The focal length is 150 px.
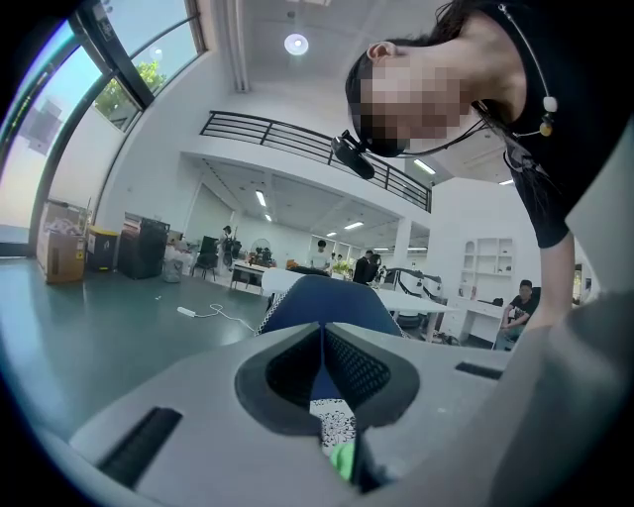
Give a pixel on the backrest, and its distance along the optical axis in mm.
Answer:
(322, 305), 390 mm

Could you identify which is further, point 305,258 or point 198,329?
point 305,258

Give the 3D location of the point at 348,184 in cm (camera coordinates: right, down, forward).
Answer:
(61.3, -137.4, 286.5)

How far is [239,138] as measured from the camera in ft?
8.210

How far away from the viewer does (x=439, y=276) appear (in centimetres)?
263.1

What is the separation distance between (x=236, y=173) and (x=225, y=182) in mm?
1083

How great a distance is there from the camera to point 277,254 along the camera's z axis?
725.6 centimetres

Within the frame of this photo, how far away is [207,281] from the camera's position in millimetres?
2519

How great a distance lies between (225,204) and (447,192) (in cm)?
731.3

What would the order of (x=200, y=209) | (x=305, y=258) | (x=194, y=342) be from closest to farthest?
(x=194, y=342)
(x=200, y=209)
(x=305, y=258)

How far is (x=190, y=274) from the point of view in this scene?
2743 millimetres

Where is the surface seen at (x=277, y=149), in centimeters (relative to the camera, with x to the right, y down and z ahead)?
(-78.9, -201.8, 253.3)

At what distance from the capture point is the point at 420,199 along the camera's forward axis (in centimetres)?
368.9

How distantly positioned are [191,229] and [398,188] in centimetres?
569.2

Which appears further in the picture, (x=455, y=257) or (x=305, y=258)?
(x=305, y=258)

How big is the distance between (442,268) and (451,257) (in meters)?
0.316

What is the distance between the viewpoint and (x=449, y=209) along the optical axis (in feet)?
9.294

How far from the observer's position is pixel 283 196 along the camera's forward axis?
4.145 m
